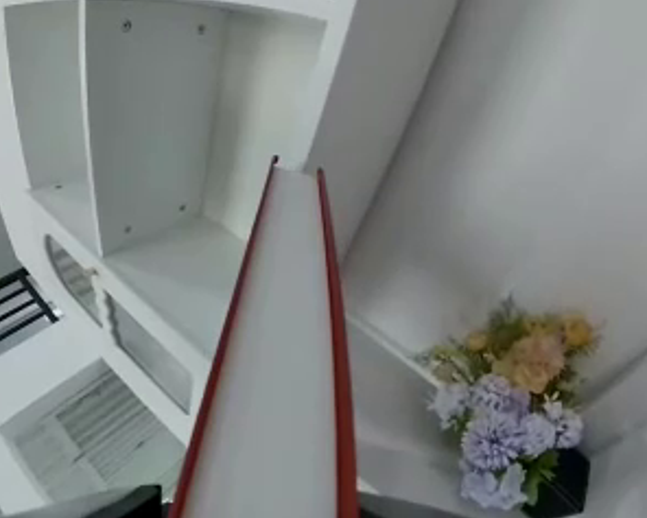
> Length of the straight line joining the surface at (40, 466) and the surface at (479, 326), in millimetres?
2946 mm.
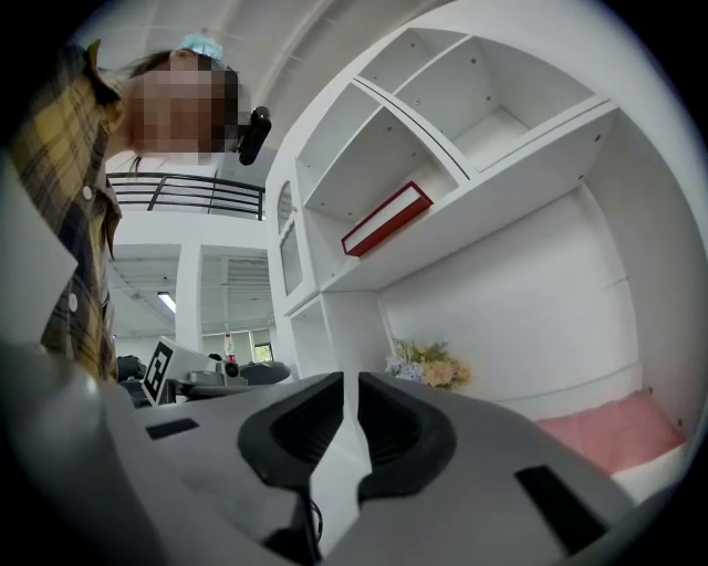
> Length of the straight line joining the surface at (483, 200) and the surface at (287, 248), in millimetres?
639 mm.
